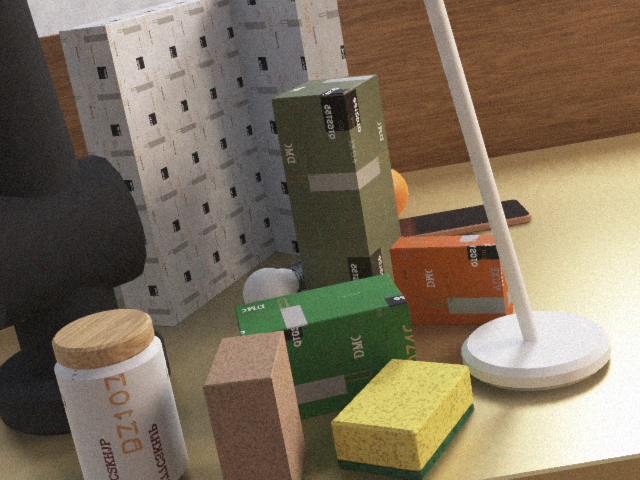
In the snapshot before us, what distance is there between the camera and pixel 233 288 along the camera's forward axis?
1.024 m

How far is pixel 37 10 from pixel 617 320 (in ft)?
11.319

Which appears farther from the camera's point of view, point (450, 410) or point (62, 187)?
point (62, 187)

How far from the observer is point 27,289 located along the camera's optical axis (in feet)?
2.426

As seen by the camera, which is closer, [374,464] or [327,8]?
[374,464]

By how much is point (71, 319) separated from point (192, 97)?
0.290 metres

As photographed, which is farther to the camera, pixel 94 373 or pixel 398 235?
pixel 398 235

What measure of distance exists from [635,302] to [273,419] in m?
0.370

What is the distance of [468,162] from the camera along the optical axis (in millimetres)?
1340

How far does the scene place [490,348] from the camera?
75.1 cm

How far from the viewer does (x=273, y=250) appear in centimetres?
110.8

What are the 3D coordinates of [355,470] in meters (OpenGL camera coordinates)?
(0.023, -0.150, -0.652)

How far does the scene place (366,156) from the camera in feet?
2.915

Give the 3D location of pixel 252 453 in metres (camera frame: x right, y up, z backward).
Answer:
(-0.041, -0.131, -0.614)

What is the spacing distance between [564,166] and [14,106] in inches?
28.80

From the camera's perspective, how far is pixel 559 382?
70.7 centimetres

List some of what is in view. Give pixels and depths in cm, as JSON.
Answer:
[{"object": "sponge", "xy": [403, 419], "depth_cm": 63.5}, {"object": "box", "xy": [175, 146], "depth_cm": 95.0}]

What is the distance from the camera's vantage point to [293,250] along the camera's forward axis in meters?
1.090
